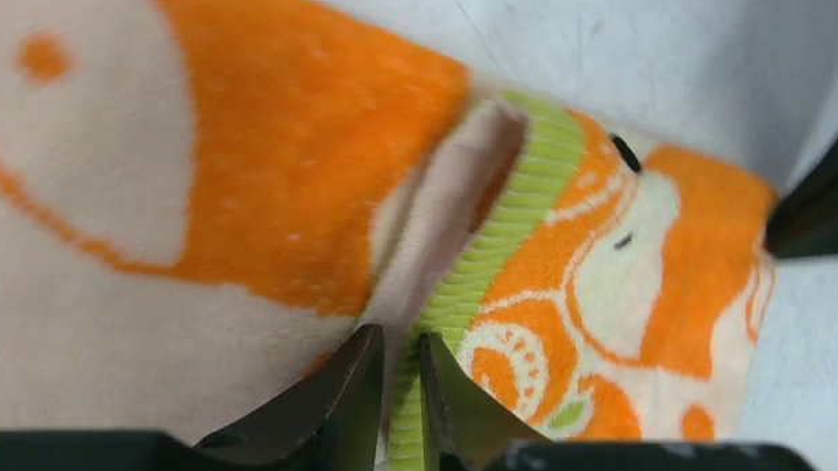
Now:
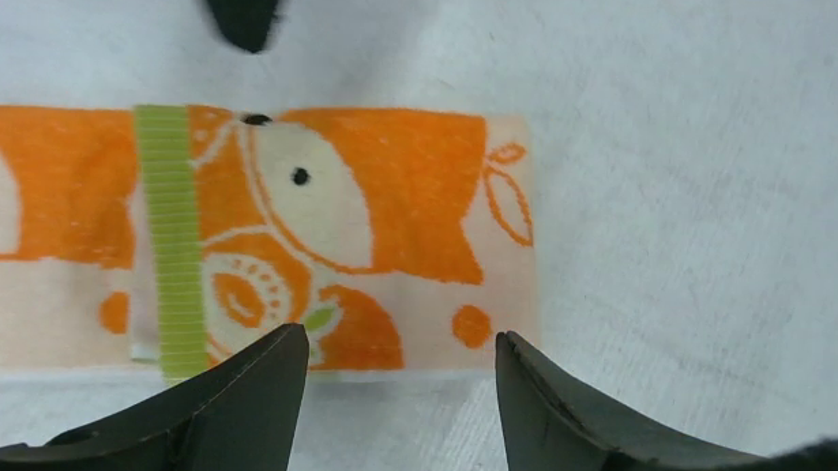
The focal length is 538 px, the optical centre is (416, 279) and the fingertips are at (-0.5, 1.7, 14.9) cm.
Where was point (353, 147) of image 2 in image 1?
[686, 216]
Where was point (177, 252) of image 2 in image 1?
[450, 314]
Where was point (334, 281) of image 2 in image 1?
[596, 368]
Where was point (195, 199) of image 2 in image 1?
[512, 254]
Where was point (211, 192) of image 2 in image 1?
[535, 249]
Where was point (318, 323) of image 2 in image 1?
[567, 419]
